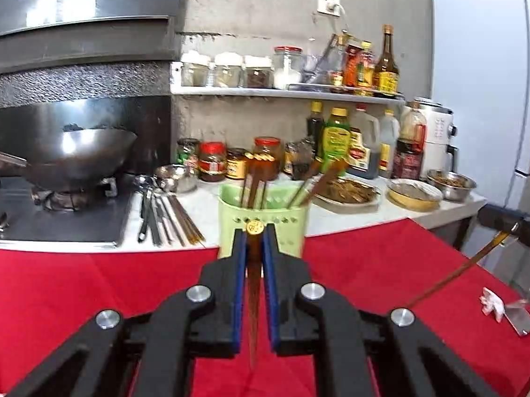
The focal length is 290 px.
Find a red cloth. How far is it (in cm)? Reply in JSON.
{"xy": [20, 303], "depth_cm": 30.4}
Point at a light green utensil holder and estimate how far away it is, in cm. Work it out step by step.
Location: (291, 220)
Endpoints: (219, 220), (307, 221)
Size in the image = sqrt((307 - 219)^2 + (221 - 220)^2) = 88 px
Physical size ≈ 13.5 cm
Depth = focal length * physical size / size in the image = 290 * 13.5 / 88 = 44.5 cm
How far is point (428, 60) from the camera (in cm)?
106.0
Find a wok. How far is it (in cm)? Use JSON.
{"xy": [67, 161], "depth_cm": 49.6}
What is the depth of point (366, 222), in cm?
66.8
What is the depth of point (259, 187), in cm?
40.3
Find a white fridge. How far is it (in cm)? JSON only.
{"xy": [492, 87], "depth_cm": 77.2}
